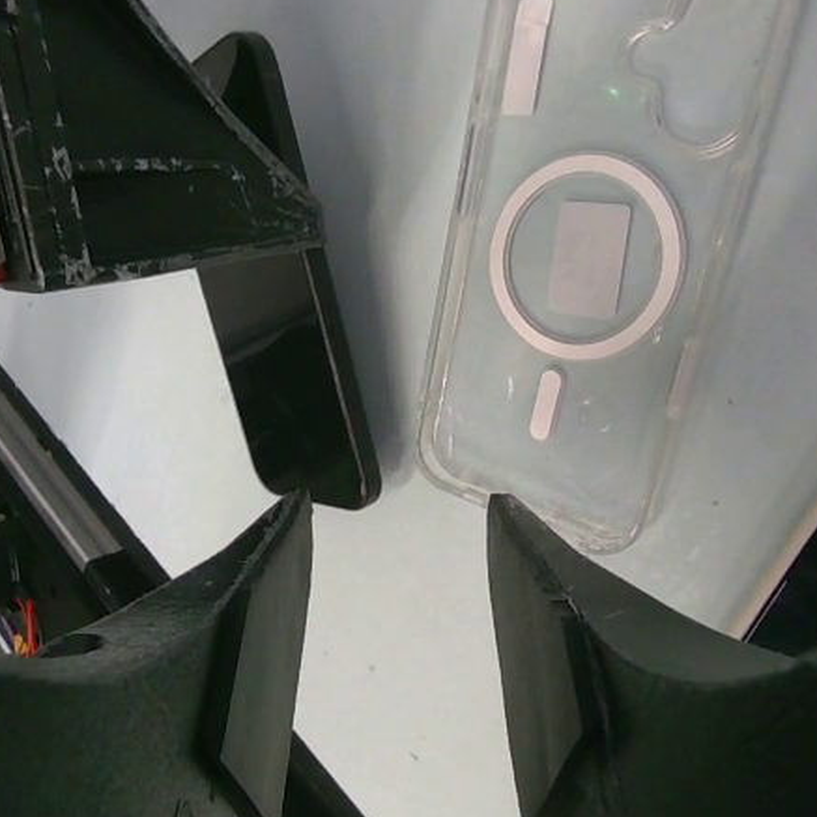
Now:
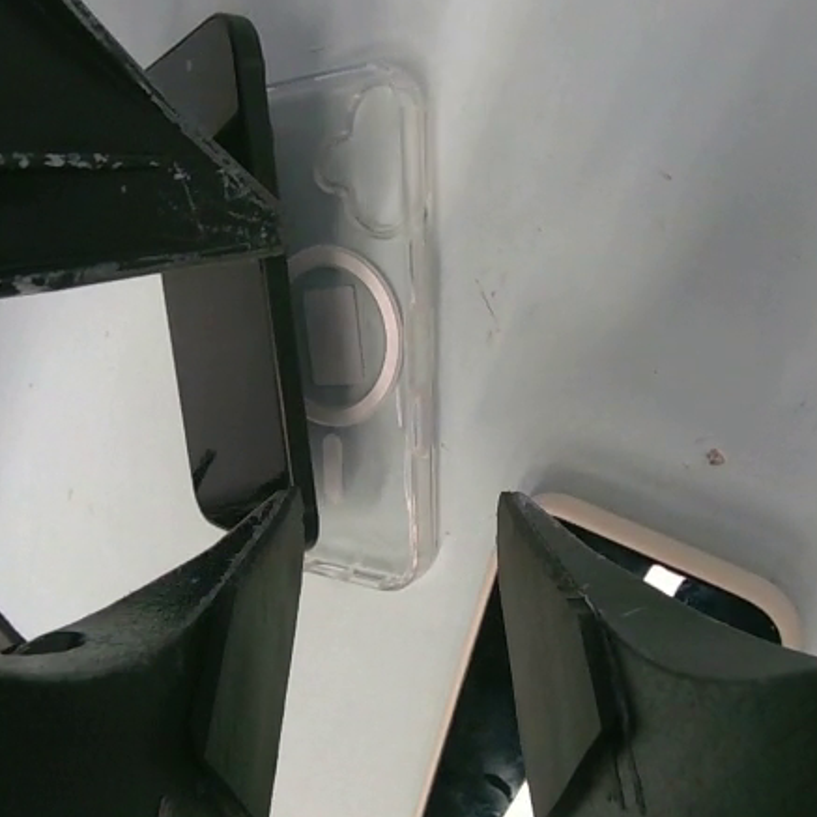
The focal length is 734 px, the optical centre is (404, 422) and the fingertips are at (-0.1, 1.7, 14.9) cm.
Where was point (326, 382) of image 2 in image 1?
[565, 310]
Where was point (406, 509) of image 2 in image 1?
[637, 466]
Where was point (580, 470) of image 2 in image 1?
out of view
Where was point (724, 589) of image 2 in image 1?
out of view
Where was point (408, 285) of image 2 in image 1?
[710, 213]
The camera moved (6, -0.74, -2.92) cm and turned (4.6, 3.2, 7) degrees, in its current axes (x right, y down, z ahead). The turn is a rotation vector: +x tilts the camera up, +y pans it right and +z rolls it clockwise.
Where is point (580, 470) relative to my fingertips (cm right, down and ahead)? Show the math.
In image 1: out of view, so can't triangulate
Depth ≈ 19.2 cm
Right of the camera = (x − centre x) × depth ÷ focal length = (580 − 404) × 19.2 ÷ 734 = 4.6 cm
Down from the camera = (y − centre y) × depth ÷ focal length = (470 − 422) × 19.2 ÷ 734 = 1.3 cm
Offset = (right, down, depth) − fingertips = (4.6, 1.3, 19.2) − (-0.1, 1.7, 14.9) = (4.7, -0.4, 4.3) cm
If I closed now, would that point be between the fingertips? no
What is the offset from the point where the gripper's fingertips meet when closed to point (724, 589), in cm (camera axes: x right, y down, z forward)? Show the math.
In image 1: out of view, so can't triangulate
Depth ≈ 16.6 cm
Right of the camera = (x − centre x) × depth ÷ focal length = (724 − 404) × 16.6 ÷ 734 = 7.2 cm
Down from the camera = (y − centre y) × depth ÷ focal length = (589 − 422) × 16.6 ÷ 734 = 3.8 cm
Offset = (right, down, depth) − fingertips = (7.2, 3.8, 16.6) − (-0.1, 1.7, 14.9) = (7.3, 2.1, 1.7) cm
If I closed now, would that point be between the fingertips? no
